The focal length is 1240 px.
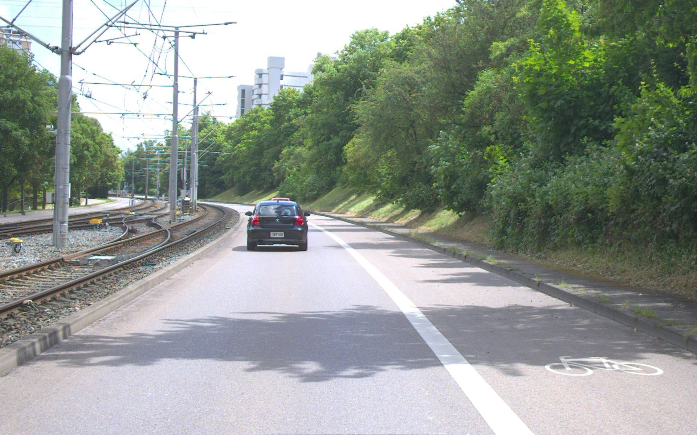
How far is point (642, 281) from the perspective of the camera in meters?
20.4

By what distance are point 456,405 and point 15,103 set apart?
7451 cm

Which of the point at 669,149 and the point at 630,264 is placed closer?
the point at 669,149

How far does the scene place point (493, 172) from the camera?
38.6m

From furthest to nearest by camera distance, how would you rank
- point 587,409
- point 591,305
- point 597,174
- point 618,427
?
point 597,174
point 591,305
point 587,409
point 618,427

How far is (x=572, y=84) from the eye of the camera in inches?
1141

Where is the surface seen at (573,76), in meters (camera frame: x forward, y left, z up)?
(29.45, -5.39, 3.22)

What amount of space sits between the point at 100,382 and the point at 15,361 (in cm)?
92

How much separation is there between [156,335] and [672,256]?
9.74 meters

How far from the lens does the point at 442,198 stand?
185 feet

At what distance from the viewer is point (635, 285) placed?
1967 centimetres

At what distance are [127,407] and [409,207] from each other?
61845 millimetres

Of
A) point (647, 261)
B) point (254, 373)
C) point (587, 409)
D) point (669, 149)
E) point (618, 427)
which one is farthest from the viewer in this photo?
point (647, 261)

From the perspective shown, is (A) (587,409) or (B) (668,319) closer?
(A) (587,409)

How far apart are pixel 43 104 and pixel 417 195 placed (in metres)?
25.1

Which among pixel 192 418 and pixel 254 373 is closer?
pixel 192 418

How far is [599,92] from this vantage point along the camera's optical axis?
95.0 feet

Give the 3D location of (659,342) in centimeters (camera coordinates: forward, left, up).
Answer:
(1321, -333, -136)

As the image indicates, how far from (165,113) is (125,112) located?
2.20 metres

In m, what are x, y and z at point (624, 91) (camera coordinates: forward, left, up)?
(27.80, -6.21, 2.70)

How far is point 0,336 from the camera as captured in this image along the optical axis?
43.3ft

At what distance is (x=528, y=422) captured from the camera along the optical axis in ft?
28.4

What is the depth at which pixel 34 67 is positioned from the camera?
77.3 m
